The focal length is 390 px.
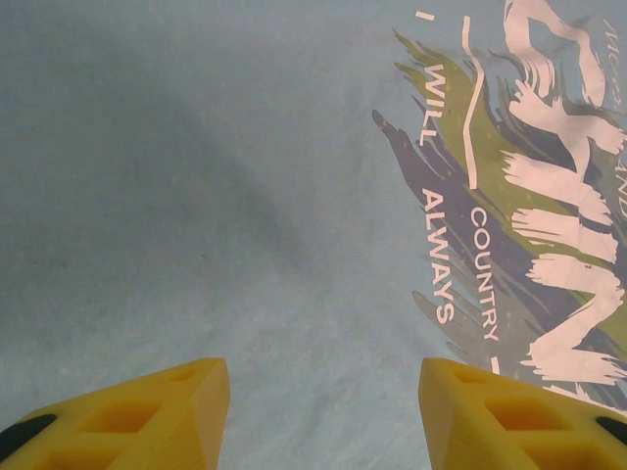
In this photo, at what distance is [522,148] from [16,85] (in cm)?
23.9

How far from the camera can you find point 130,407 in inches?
2.82

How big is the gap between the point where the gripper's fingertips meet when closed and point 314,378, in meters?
0.071

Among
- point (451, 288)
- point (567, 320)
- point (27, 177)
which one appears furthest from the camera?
point (567, 320)

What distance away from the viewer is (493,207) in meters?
0.211

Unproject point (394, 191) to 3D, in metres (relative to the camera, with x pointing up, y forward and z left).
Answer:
(0.021, 0.183, -0.036)

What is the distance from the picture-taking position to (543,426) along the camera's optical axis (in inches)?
2.66

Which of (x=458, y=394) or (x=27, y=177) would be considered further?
(x=27, y=177)

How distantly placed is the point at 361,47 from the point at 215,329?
0.465 feet

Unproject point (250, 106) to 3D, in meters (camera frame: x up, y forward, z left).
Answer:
(0.052, 0.155, 0.027)

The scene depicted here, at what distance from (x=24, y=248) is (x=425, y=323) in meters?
0.163

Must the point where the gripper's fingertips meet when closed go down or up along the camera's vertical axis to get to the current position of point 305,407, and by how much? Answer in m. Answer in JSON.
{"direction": "down", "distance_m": 0.035}

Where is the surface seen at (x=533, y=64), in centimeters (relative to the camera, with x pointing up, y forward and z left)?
(10.7, 23.8, -13.4)

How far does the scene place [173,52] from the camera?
143mm

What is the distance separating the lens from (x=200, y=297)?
142 mm

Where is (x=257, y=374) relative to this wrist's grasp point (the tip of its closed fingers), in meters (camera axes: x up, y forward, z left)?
(-0.019, 0.056, 0.025)

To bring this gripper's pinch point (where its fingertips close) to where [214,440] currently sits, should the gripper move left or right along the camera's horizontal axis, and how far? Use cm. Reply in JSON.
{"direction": "left", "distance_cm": 2.4}

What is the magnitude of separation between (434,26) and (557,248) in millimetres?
148

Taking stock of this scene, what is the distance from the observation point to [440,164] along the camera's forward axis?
19.7 centimetres

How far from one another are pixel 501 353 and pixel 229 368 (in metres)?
0.148

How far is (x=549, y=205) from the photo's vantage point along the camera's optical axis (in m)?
0.229

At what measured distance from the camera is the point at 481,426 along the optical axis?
0.061m

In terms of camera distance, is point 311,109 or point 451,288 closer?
point 311,109

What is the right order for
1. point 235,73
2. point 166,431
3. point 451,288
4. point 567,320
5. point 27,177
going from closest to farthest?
point 166,431 < point 27,177 < point 235,73 < point 451,288 < point 567,320

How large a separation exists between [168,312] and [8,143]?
7.3 cm

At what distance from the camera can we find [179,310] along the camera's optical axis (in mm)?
139

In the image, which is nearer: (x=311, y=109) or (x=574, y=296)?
(x=311, y=109)
